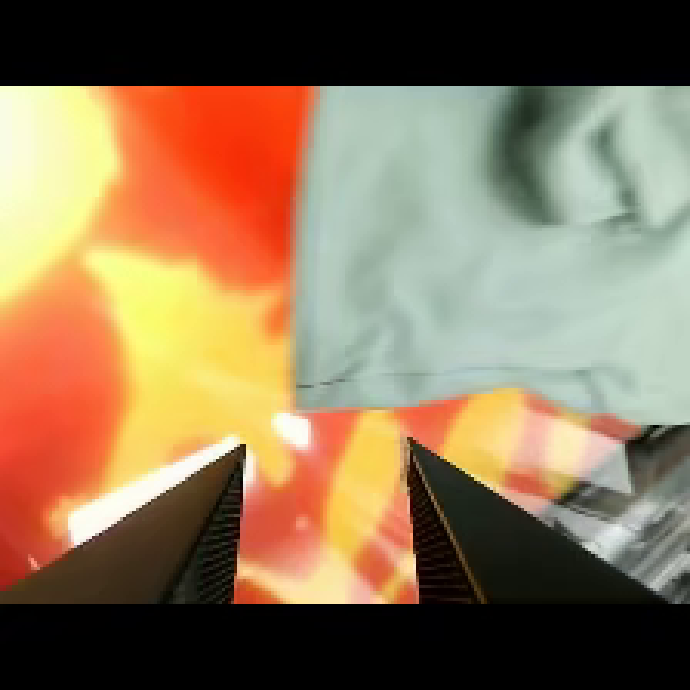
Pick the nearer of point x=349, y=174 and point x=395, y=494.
point x=349, y=174
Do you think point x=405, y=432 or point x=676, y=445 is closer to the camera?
point x=405, y=432
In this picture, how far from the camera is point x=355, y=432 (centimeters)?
32.0 centimetres
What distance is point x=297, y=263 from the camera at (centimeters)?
26.1 centimetres
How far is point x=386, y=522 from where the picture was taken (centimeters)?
36.1 centimetres
